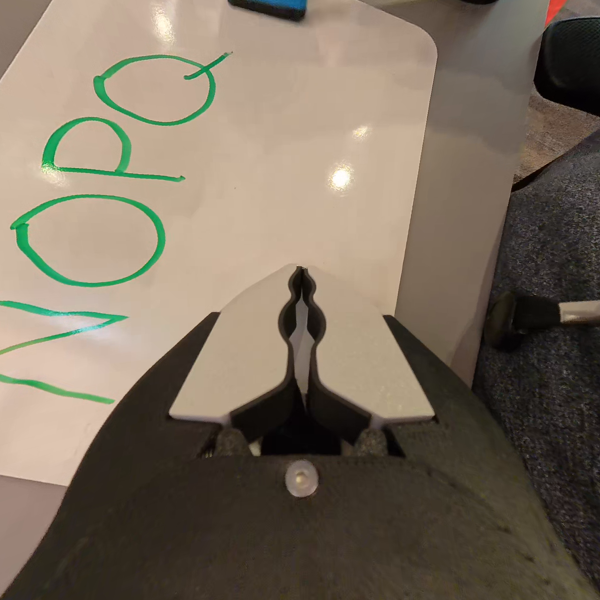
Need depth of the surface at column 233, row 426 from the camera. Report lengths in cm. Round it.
6 cm

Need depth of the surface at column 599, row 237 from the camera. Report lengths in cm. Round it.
11 cm

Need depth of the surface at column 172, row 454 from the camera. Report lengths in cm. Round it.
6 cm

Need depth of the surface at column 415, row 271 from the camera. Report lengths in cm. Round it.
16 cm

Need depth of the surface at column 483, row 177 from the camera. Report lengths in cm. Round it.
18 cm

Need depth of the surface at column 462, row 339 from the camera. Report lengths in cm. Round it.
16 cm

